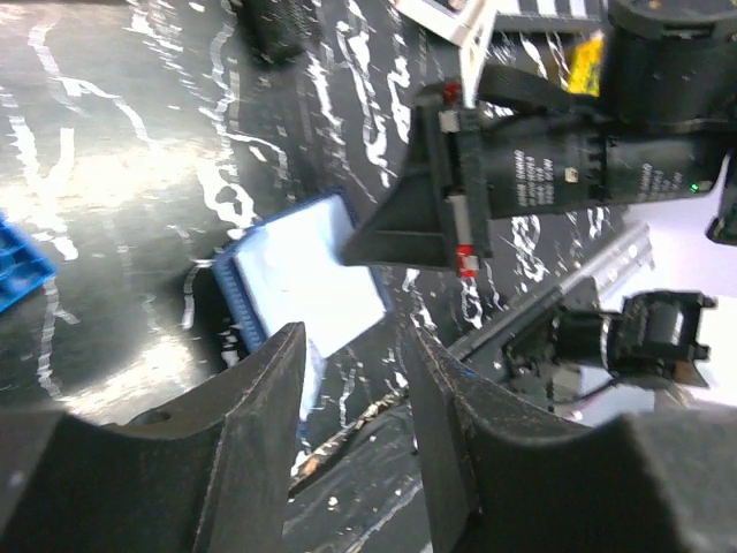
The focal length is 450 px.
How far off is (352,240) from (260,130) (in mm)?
91

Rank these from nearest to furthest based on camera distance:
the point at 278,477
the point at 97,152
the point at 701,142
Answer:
the point at 278,477 < the point at 701,142 < the point at 97,152

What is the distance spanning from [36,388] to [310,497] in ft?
0.607

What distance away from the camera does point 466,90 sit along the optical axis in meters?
0.217

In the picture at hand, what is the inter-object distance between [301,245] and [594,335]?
1.068 ft

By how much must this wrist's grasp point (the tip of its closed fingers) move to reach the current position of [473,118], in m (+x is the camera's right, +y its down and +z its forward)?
(0.055, -0.094, 0.060)

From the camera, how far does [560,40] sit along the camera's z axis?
51.9 cm

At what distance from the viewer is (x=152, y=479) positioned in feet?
0.150

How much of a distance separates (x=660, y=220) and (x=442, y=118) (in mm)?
595

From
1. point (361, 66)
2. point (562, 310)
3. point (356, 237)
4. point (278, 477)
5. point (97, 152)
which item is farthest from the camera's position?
point (562, 310)

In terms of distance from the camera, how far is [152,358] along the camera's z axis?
0.246 m

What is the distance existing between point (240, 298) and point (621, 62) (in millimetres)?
216

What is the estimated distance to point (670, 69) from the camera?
172 mm

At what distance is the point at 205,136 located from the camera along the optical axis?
0.868 ft

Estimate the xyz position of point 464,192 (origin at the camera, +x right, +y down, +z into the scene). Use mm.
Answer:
(55, -46, 236)

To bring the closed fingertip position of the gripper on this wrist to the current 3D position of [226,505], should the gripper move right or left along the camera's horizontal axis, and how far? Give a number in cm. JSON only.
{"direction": "left", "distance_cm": 1.6}

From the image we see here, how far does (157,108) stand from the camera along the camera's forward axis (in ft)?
0.812

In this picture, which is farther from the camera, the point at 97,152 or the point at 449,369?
the point at 97,152

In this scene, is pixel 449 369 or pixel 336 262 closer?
pixel 449 369

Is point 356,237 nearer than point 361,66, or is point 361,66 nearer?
point 356,237

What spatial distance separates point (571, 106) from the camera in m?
0.223

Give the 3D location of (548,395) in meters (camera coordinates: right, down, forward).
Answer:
(0.207, 0.127, 0.493)

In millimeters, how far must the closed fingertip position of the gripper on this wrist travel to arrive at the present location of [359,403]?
200

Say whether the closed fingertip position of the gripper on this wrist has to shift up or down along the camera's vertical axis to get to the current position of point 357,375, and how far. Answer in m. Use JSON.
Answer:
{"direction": "down", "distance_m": 0.052}

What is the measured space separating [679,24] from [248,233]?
0.225m

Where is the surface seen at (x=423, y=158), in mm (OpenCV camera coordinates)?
(34, -66, 244)

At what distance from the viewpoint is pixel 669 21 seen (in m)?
0.158
